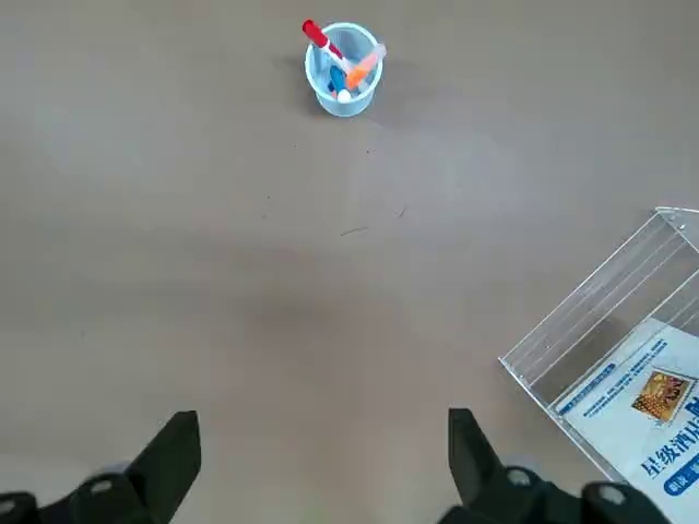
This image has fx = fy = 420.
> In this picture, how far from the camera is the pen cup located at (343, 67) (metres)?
0.510 metres
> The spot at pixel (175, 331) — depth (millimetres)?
644 millimetres
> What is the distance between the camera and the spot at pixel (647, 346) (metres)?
0.510 metres
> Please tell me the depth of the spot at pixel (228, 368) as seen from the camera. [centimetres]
65.0 centimetres
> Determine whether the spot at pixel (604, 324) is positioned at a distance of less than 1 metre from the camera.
Yes
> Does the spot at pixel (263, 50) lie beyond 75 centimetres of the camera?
No
